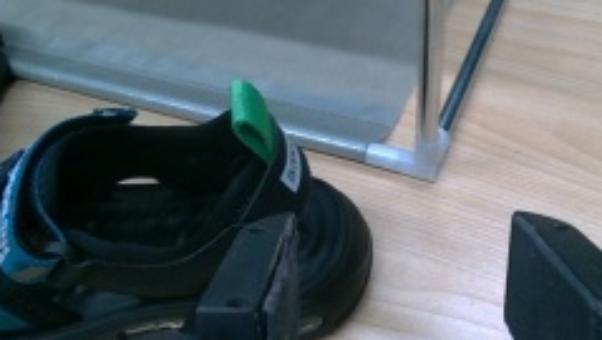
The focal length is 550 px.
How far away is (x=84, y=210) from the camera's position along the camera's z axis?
9.84 inches

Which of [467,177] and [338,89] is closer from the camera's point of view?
[467,177]

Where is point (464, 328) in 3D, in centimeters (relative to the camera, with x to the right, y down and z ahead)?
(6.6, 6.4, 21.1)

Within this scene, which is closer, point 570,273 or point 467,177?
point 570,273

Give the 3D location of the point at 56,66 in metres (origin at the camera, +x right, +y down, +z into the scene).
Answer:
(-0.151, -0.063, 0.365)

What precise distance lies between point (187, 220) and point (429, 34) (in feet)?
0.40

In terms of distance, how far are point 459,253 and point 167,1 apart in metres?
0.28

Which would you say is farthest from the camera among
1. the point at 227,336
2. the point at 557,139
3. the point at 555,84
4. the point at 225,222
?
the point at 555,84

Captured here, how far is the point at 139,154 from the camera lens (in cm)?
22.3

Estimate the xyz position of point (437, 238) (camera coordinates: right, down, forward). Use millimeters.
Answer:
(61, 31, 241)

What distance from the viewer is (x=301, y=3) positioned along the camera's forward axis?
374 mm

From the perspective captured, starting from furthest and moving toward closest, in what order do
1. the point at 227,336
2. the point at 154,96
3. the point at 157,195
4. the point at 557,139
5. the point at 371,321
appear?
the point at 154,96 → the point at 557,139 → the point at 157,195 → the point at 371,321 → the point at 227,336

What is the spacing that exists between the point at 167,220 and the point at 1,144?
0.15 meters

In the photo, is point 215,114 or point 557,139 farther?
point 215,114

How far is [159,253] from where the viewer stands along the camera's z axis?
17.8cm

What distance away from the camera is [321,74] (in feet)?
1.07

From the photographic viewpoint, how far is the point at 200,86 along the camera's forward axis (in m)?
0.33

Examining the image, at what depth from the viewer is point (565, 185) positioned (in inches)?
9.79

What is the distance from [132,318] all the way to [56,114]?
0.17 metres

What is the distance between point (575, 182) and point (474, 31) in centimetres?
12.5

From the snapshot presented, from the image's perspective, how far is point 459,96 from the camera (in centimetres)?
29.0

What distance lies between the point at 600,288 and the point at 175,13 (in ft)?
1.19

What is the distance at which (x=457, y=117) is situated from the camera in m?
0.28
